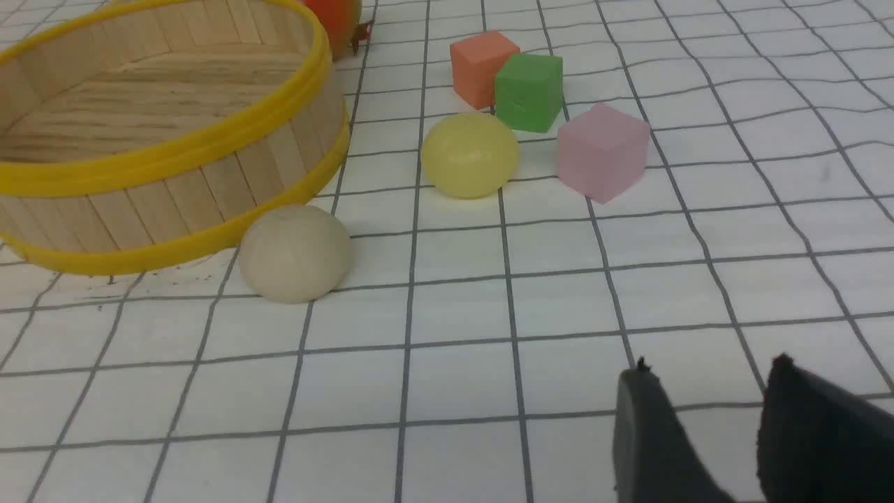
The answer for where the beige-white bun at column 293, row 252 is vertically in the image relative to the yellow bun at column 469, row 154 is down.
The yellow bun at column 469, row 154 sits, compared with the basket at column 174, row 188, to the right in the photo.
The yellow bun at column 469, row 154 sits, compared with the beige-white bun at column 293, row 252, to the right in the photo.
